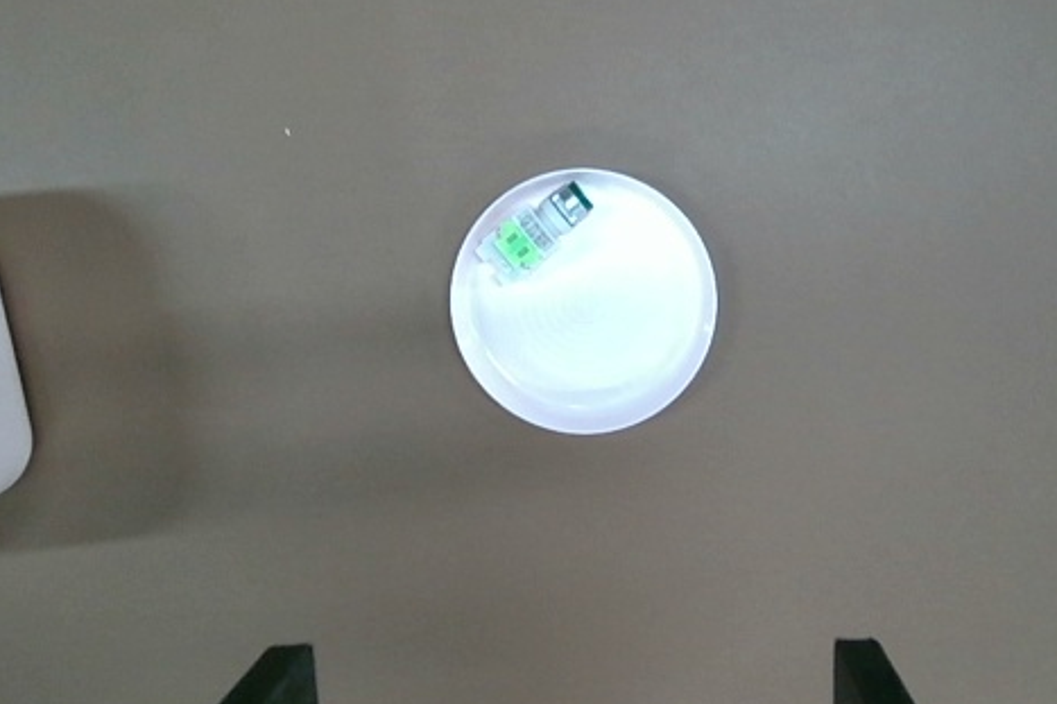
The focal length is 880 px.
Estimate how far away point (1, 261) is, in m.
0.618
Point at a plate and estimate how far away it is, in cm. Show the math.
Position in the image: (587, 345)
Edge pixels: (451, 301), (716, 301)
Size in the image = 716 - 451 = 265 px
Real size: about 18.4 cm
Distance from the camera = focal length * real size / size in the image = 880 * 18.4 / 265 = 61.1 cm
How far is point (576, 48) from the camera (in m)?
0.596
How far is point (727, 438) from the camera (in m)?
0.637
